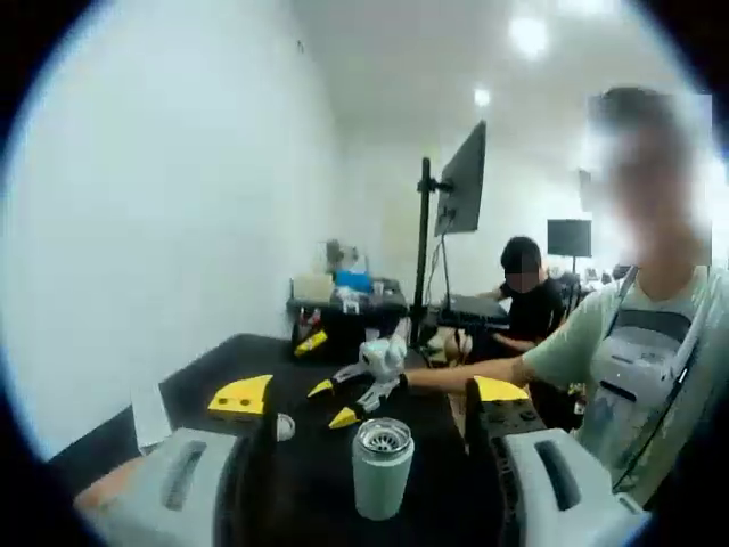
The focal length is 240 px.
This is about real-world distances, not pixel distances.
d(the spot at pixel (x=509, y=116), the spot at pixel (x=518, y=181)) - 0.74 m
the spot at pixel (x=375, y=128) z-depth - 2.16 m
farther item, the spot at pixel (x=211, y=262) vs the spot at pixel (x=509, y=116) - the spot at pixel (x=509, y=116)
